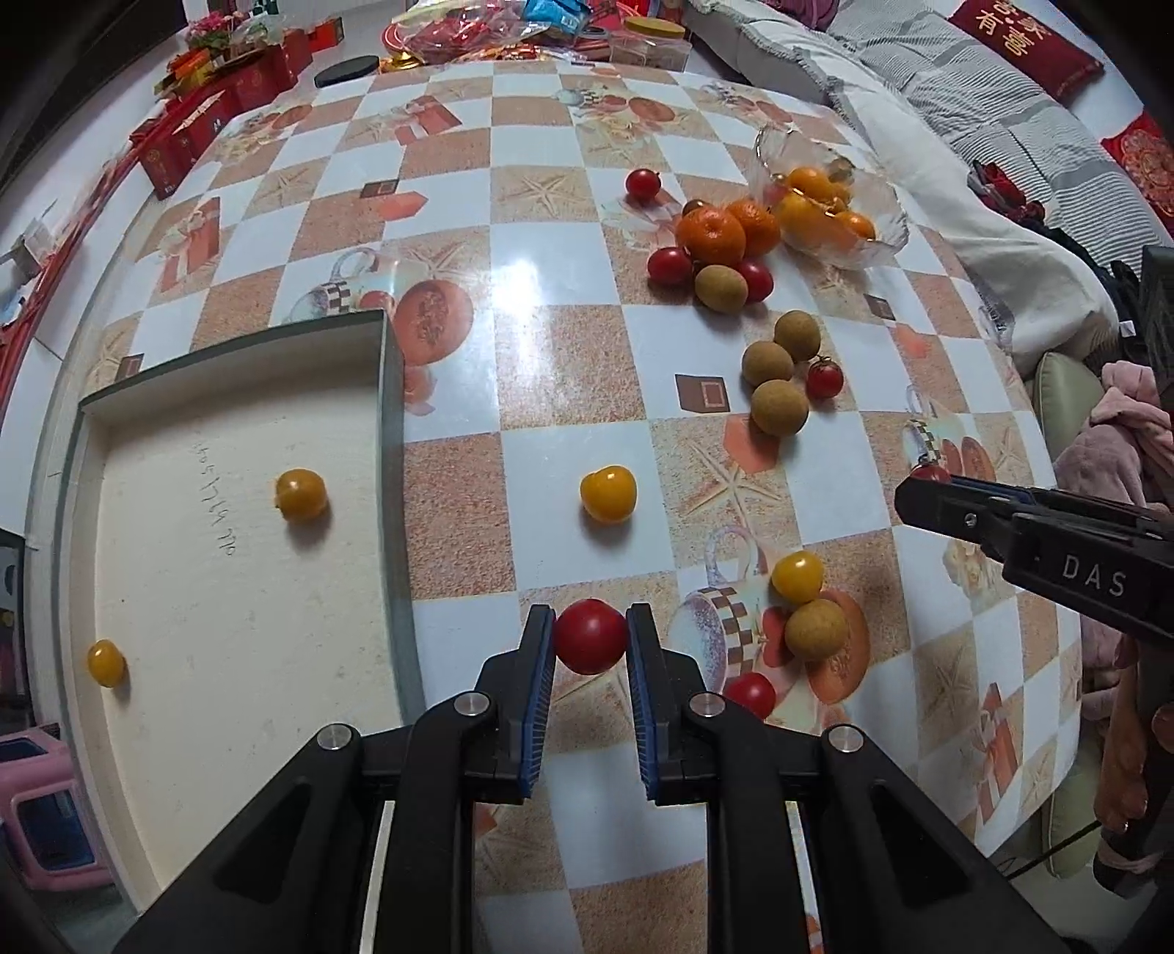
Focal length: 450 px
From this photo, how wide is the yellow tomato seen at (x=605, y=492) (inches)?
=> 0.8 in
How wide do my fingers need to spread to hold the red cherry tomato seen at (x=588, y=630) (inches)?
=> 0.8 in
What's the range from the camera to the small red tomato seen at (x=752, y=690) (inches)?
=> 6.0 in
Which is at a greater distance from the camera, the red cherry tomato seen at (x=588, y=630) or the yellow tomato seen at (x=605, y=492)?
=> The yellow tomato
